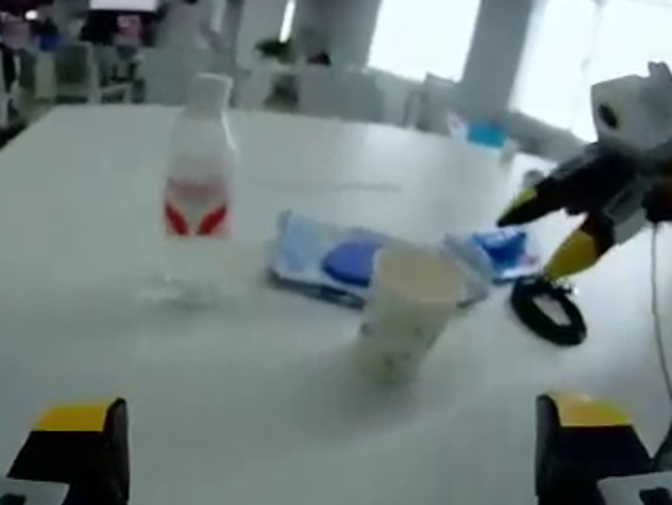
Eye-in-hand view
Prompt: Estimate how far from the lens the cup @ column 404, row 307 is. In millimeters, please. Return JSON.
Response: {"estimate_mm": 233}

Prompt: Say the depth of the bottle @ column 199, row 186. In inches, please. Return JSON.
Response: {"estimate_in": 9.7}

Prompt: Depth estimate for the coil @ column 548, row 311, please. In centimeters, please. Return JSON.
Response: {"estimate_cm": 40.4}

